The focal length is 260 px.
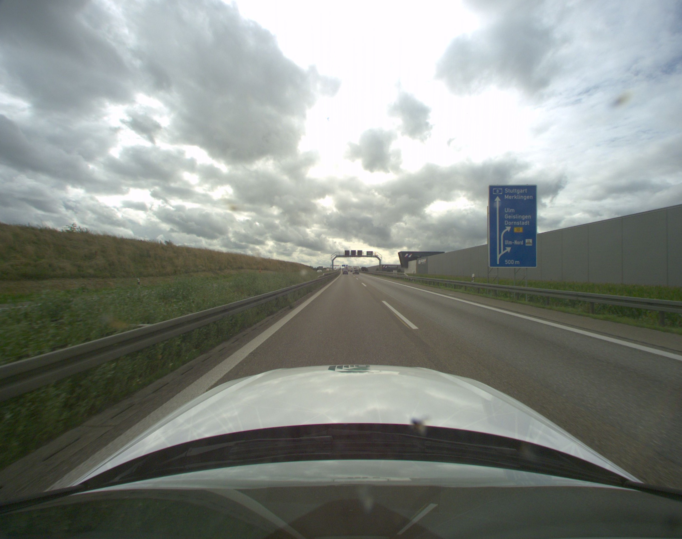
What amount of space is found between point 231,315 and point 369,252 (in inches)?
2693

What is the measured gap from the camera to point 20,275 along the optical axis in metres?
17.7

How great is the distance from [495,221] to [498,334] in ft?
48.3

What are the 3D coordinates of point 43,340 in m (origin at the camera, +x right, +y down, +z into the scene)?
(-3.32, 0.78, 2.80)

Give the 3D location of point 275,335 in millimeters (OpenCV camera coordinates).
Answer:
(-1677, 1606, 6123)

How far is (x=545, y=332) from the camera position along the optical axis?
6071 millimetres

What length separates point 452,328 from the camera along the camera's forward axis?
21.7 ft

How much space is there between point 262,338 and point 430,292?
45.1ft

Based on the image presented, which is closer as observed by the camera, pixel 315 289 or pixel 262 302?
pixel 262 302

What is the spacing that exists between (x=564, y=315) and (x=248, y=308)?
10.2m

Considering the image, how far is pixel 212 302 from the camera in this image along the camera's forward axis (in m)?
5.65

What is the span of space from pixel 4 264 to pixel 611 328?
107 feet

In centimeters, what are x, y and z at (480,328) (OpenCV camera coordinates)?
(347, 154, 657)

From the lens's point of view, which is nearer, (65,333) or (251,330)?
(65,333)

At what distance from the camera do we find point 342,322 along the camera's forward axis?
24.8 feet

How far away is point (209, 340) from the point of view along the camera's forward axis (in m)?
5.13

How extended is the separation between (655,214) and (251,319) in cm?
7301

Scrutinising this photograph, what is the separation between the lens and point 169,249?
3980 cm

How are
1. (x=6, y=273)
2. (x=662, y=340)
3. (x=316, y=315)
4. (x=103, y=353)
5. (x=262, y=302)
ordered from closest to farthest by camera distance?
(x=103, y=353), (x=662, y=340), (x=262, y=302), (x=316, y=315), (x=6, y=273)

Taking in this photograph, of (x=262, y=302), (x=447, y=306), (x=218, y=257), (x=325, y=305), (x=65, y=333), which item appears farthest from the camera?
(x=218, y=257)

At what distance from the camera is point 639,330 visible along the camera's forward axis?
21.2 ft

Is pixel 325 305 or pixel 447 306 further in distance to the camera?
pixel 325 305

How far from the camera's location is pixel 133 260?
2986 cm
